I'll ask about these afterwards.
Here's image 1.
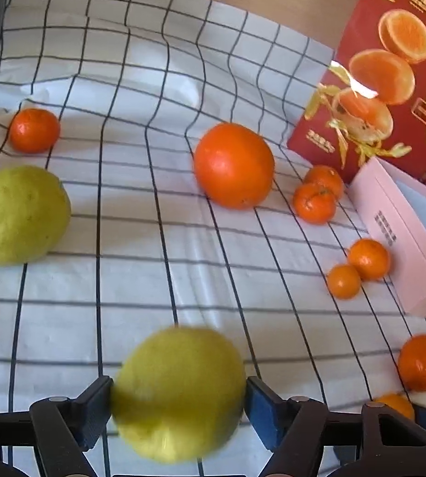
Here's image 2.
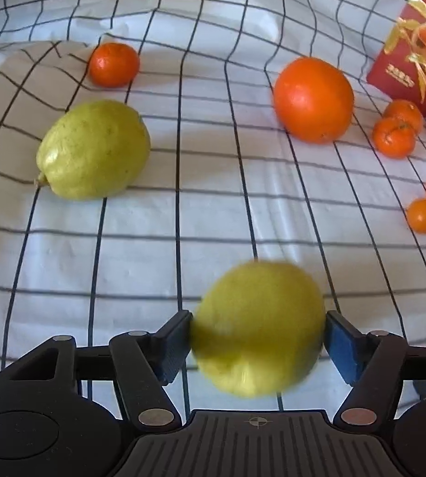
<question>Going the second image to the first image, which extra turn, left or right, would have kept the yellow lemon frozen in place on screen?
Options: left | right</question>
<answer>left</answer>
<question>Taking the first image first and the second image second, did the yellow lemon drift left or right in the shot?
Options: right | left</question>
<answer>right</answer>
